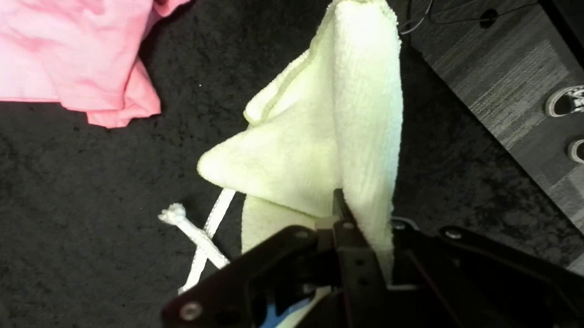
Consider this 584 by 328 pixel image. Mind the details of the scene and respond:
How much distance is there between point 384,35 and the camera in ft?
0.459

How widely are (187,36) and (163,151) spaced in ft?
0.372

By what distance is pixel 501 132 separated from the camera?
3.124 feet

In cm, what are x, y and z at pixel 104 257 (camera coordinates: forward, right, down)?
(35.4, -19.9, 9.6)

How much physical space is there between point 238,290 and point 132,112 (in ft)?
0.874

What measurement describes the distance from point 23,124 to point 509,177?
1.633 ft

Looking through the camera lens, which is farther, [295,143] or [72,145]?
[72,145]

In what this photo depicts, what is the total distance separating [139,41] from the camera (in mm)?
273

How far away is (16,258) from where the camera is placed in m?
0.347

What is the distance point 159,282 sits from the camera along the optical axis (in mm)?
364

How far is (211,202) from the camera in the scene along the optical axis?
348 mm

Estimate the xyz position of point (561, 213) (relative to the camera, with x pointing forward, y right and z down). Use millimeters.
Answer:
(379, 303, 54)

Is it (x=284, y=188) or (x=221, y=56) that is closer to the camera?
(x=284, y=188)

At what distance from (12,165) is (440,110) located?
429mm

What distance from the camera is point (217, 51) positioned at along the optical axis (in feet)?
1.036

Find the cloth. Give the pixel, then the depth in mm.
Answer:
[292, 159], 182 mm

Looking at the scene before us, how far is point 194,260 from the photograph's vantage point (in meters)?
0.356
